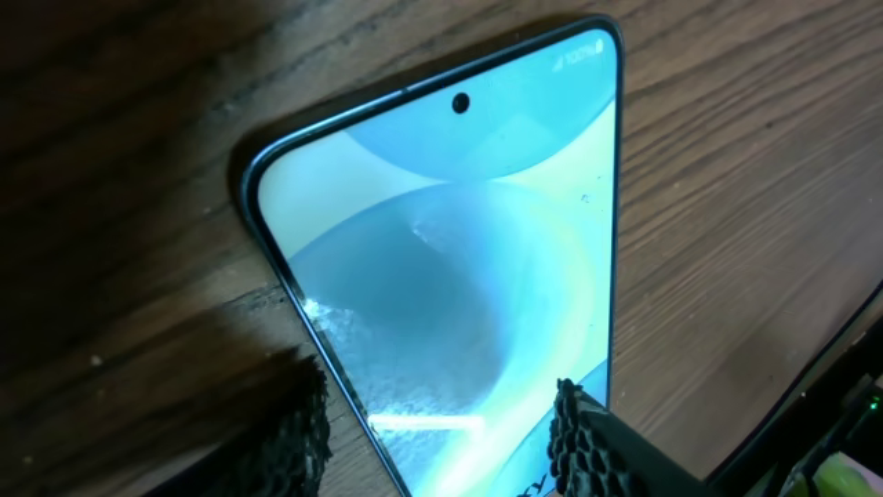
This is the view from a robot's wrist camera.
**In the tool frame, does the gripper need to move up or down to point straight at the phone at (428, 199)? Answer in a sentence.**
You'd move up.

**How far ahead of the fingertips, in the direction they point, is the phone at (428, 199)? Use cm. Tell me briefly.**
0.8 centimetres.

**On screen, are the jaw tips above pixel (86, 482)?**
Yes.

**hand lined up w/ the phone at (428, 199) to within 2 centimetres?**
no

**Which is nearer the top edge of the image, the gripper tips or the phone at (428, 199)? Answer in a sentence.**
The phone at (428, 199) is nearer the top of the image than the gripper tips.

